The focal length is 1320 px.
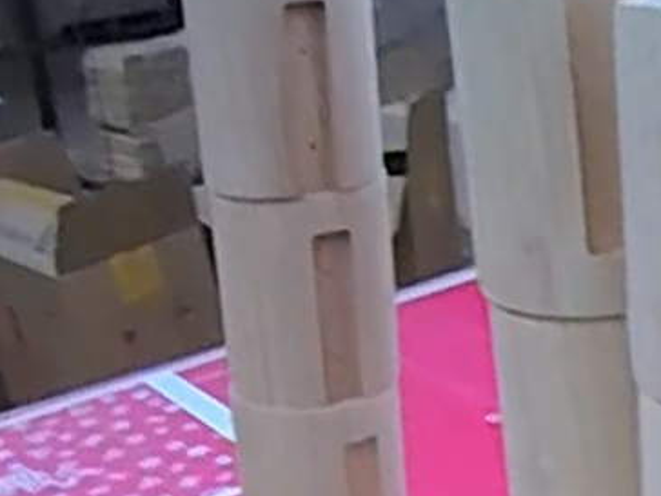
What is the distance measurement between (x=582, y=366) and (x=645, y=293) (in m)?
0.072

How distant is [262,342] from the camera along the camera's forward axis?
0.601 m

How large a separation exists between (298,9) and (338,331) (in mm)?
143

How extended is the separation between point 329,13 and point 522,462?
0.228 m

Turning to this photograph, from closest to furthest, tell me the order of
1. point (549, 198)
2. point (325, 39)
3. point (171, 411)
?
point (549, 198), point (325, 39), point (171, 411)

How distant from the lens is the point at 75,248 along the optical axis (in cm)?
230.6

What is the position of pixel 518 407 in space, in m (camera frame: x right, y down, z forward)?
(0.061, 0.052, 0.425)

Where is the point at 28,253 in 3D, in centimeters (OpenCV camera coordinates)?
(-57.4, 1.1, 254.0)

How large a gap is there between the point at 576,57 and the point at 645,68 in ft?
0.216

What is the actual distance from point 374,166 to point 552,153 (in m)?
0.216

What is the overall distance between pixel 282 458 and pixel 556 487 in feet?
0.710

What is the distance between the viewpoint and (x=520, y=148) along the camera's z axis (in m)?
0.389

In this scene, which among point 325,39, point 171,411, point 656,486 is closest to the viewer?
point 656,486

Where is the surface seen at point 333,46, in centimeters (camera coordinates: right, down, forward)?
(0.1, -8.6, 57.1)

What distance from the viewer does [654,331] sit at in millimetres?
332

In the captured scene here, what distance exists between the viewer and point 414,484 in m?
0.797

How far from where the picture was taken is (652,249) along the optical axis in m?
0.326

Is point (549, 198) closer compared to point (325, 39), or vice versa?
point (549, 198)

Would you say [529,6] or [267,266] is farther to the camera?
[267,266]

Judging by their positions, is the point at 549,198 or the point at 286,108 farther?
the point at 286,108

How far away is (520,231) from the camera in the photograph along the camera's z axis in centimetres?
39.6

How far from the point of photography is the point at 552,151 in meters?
0.383

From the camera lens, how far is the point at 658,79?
306 mm
